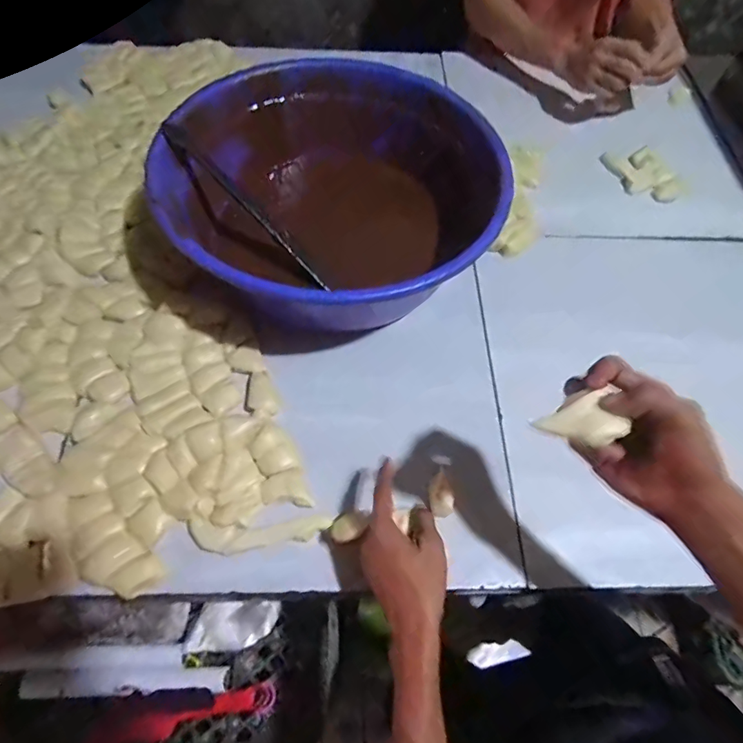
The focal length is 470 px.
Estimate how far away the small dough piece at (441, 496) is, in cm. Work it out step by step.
Edge pixels: (439, 469), (443, 518)
True span: about 5.3 cm
Span in the image = sqrt((443 - 439)^2 + (518 - 469)^2) = 49 px
Distance from the camera = focal length * true span / span in the image = 470 * 5.3 / 49 = 50.8 cm
